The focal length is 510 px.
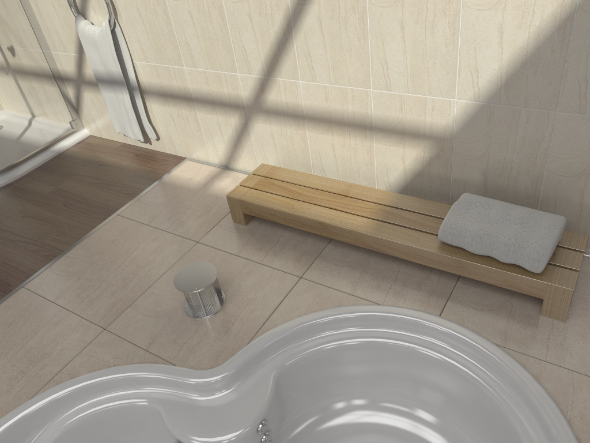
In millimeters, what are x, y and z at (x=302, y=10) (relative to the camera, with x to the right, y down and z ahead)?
(25, -738, 1785)

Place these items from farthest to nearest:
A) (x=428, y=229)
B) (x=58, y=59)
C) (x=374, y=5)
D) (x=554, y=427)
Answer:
(x=58, y=59) > (x=428, y=229) > (x=374, y=5) > (x=554, y=427)

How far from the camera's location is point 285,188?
206 centimetres

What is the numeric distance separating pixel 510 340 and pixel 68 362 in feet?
4.58

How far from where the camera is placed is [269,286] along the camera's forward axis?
6.00ft

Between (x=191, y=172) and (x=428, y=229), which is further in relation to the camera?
(x=191, y=172)

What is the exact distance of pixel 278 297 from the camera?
5.84 feet

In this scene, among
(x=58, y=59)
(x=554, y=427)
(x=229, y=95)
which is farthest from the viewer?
(x=58, y=59)

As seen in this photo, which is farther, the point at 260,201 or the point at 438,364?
the point at 260,201

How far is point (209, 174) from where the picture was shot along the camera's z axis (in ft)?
8.19

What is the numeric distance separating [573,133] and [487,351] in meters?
0.70

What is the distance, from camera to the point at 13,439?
153cm

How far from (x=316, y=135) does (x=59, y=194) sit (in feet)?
4.47

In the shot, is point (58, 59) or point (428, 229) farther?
point (58, 59)

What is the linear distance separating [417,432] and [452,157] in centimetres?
96

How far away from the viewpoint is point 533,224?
1.56 metres

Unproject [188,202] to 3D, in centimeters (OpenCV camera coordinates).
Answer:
(-48, -9, 233)

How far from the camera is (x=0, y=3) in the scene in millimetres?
2481

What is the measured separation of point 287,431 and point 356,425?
243 millimetres

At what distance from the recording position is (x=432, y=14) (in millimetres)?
1553

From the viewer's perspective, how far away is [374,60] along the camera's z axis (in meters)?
1.75

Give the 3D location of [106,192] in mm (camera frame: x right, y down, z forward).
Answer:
(-922, -142, 2497)

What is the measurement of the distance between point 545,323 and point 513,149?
0.56 meters
